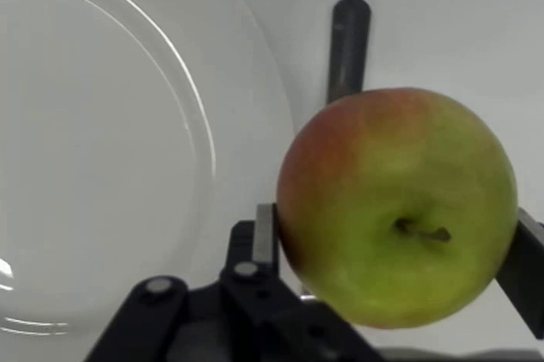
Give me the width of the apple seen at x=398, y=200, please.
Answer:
about 0.065 m
